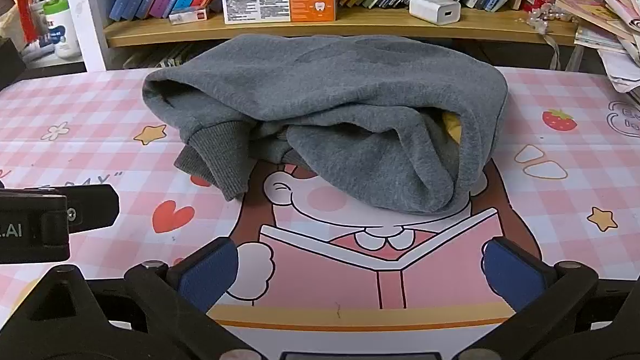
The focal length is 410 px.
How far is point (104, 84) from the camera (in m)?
0.463
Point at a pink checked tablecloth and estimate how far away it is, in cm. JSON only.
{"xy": [619, 174], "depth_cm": 30.8}
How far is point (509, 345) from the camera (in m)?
0.059
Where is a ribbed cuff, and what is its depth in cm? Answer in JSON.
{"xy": [210, 163], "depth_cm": 27.4}
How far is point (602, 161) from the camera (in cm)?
32.4
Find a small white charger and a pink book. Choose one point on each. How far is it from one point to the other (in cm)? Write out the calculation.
Small white charger: at (434, 9), depth ≈ 47.4 cm
Pink book: at (379, 262), depth ≈ 24.7 cm
Offset across the image ≈ 25.2 cm
Depth offset = 47.4 - 24.7 = 22.7 cm
Distance = √(offset across the image² + depth offset²) = √(25.2² + 22.7²) = 33.9 cm
